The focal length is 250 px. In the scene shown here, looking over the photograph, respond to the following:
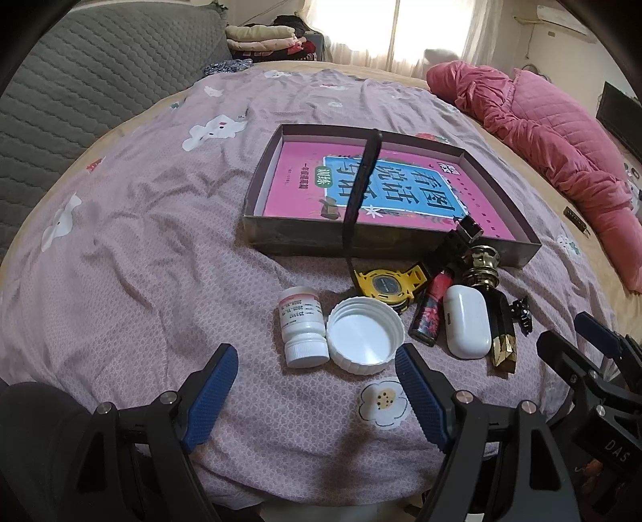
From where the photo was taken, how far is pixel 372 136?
0.09 metres

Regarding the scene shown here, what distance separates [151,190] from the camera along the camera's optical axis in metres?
0.24

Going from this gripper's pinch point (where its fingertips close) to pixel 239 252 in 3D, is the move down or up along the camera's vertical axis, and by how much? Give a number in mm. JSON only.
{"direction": "up", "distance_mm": 57}

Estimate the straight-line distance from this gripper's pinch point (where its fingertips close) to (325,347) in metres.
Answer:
0.01

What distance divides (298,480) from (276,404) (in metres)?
0.05

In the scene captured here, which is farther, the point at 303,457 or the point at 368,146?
the point at 303,457

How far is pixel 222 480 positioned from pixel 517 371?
0.761 ft

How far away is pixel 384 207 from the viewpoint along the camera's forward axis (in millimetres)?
235

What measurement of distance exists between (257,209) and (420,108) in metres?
0.62

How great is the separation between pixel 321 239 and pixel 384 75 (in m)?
1.47

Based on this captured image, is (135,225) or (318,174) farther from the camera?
(318,174)

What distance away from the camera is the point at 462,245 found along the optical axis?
0.520 feet

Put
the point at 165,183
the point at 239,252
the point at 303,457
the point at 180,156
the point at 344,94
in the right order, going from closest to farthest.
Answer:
the point at 303,457, the point at 239,252, the point at 165,183, the point at 180,156, the point at 344,94

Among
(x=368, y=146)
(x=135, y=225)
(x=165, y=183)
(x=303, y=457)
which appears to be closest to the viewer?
(x=368, y=146)

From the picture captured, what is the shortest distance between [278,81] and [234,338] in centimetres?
79.8

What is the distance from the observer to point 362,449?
120mm

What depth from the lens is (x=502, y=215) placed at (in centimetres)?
24.6

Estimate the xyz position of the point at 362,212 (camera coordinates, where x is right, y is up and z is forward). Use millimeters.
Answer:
(42, 66, 229)

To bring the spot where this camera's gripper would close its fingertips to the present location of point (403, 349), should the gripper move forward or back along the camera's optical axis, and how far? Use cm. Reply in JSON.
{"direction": "back", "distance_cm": 2.4}

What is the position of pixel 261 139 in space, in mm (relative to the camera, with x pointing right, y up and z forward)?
(-88, 216, 328)

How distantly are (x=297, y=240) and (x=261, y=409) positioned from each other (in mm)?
123

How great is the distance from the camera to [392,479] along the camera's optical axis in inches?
4.29

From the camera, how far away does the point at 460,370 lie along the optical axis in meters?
0.15

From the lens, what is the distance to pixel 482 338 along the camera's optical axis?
0.15 m

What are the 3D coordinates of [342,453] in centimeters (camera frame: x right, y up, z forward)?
(1.5, -10.2, 11.9)

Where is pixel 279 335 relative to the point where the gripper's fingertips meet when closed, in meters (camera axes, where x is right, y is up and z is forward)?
(-0.025, -0.001, 0.026)

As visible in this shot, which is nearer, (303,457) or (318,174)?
(303,457)
